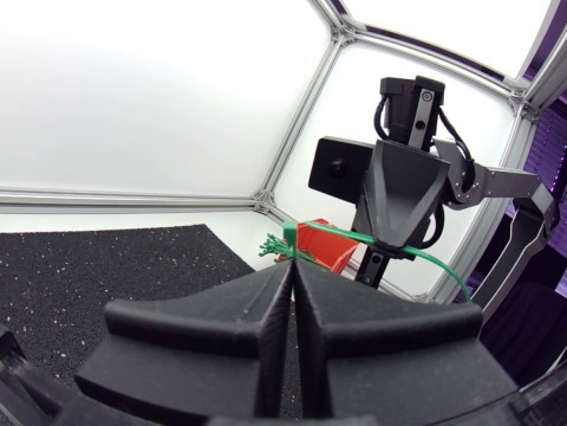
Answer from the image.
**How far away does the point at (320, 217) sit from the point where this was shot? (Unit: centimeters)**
93.7 centimeters

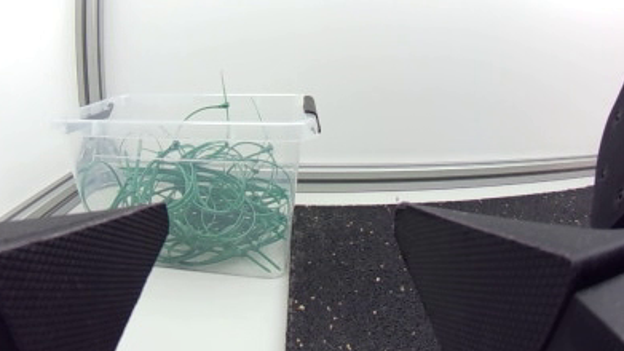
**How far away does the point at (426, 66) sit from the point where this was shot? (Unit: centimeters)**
59.3 centimeters

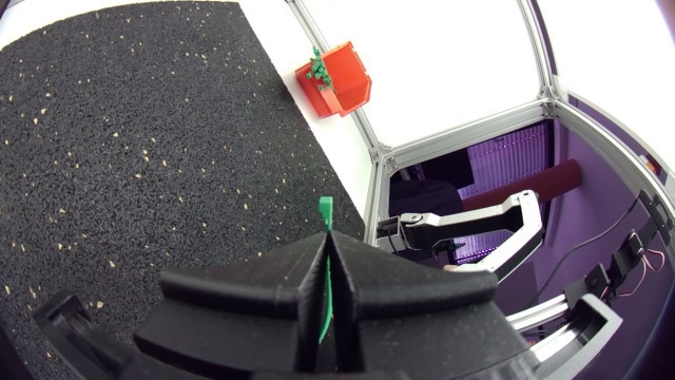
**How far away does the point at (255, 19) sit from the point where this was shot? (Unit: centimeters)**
42.8 centimeters

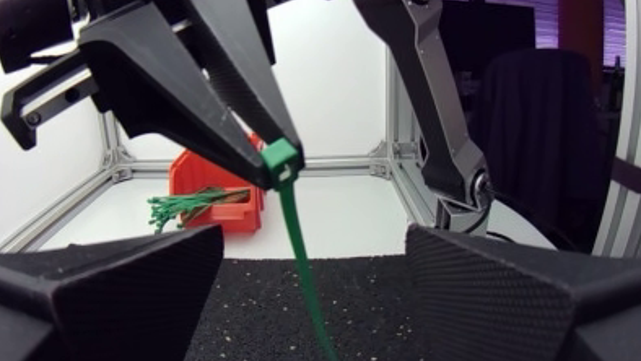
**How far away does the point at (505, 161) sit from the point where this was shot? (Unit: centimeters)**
102.1 centimeters

